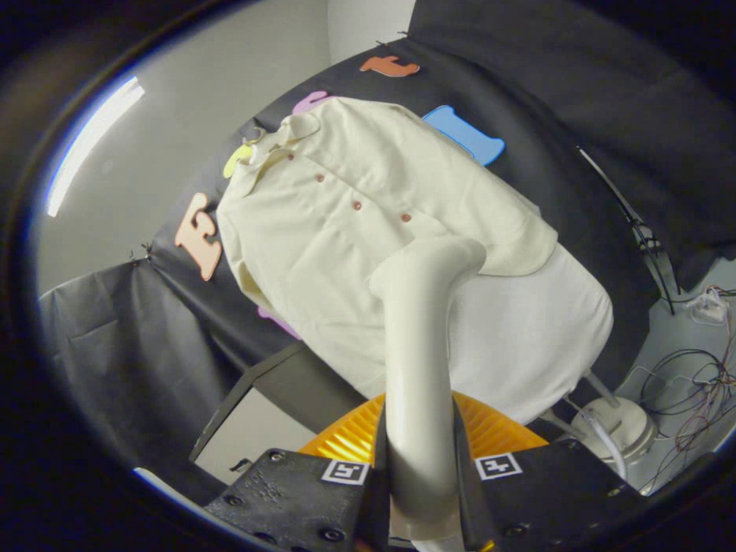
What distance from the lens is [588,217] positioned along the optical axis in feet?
1.866

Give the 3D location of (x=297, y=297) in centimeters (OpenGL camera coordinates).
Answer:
(-11.2, -3.7, -39.6)

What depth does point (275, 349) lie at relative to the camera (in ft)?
2.738

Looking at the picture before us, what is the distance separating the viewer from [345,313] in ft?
1.213

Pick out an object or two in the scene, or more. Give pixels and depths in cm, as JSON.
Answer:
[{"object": "steamer handle", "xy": [416, 386], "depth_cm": 10.0}, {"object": "padded board", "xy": [542, 331], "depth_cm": 27.4}, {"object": "shirt", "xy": [353, 244], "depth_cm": 38.2}, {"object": "orange ribbed cap", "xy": [353, 441], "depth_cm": 8.9}]

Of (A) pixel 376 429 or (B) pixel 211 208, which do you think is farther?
(B) pixel 211 208

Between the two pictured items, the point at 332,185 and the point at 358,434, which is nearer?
the point at 358,434

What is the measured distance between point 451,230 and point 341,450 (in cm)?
32.6

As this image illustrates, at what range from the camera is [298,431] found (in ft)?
0.826

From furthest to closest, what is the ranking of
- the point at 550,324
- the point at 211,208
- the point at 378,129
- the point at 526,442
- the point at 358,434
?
the point at 211,208 > the point at 378,129 > the point at 550,324 > the point at 358,434 > the point at 526,442

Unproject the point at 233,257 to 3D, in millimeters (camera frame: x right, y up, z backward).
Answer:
(-258, 41, -443)

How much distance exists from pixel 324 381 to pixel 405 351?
25.7cm

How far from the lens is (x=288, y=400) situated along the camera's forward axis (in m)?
0.258

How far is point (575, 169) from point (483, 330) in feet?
2.431

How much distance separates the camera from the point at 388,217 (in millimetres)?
368

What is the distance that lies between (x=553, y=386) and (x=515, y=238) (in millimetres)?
238

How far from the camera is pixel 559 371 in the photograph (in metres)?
0.246

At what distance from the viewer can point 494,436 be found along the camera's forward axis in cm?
7.8
